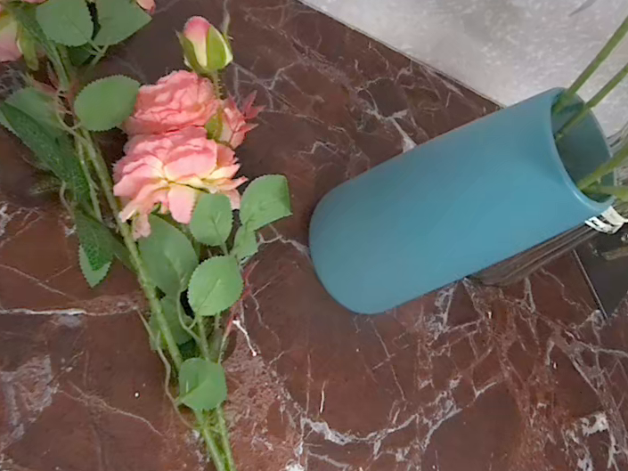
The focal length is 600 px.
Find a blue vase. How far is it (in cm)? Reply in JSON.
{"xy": [477, 196], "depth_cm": 35.0}
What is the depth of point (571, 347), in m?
0.652
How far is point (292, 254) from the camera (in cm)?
45.1
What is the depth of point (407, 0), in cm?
58.4
